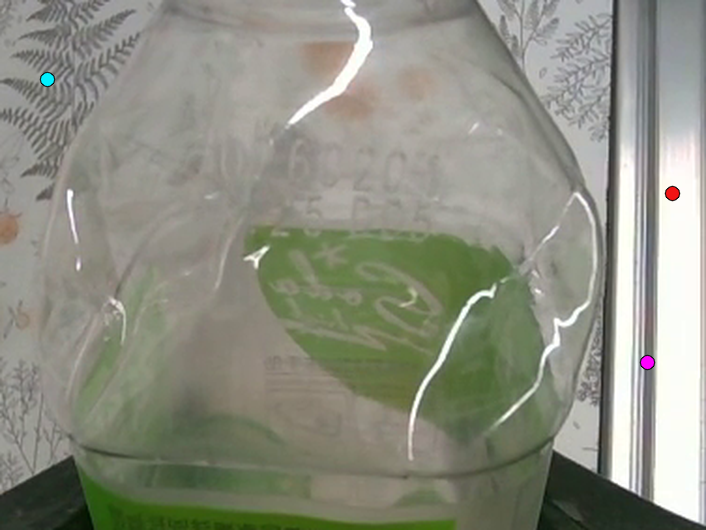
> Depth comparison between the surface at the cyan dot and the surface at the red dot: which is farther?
surface at the cyan dot
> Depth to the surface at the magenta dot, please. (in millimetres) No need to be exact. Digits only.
346
